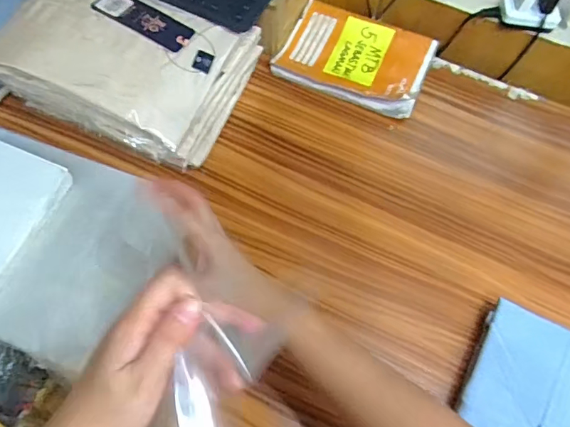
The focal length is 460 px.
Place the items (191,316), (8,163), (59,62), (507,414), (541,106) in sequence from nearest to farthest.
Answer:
1. (191,316)
2. (507,414)
3. (59,62)
4. (8,163)
5. (541,106)

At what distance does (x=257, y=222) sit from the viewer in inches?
22.72

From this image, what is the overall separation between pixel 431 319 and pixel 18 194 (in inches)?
19.86

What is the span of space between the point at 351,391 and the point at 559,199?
43.0 centimetres

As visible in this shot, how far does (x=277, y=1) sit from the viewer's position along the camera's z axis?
595mm

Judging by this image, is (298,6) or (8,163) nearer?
(8,163)

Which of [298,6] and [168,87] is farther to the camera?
[298,6]

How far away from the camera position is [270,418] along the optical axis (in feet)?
1.566

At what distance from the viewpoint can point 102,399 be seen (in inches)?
9.98

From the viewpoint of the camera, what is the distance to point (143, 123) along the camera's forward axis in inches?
20.10

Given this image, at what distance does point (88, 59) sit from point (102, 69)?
20 mm

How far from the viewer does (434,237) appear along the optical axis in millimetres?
574

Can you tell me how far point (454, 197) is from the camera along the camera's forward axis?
60.0cm

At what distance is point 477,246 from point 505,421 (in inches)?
7.95

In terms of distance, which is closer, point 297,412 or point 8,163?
point 297,412

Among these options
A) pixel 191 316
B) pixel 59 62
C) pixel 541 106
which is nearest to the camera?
pixel 191 316

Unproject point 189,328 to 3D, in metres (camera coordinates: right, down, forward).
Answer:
(-0.056, 0.067, 0.271)

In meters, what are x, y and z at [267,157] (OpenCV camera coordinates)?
(-0.024, -0.075, 0.621)

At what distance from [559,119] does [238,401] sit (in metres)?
0.558

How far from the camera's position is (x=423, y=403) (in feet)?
1.099

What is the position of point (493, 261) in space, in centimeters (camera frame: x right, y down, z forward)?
(25.3, 5.8, 56.6)

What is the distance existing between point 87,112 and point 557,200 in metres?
0.593

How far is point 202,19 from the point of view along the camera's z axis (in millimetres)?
569
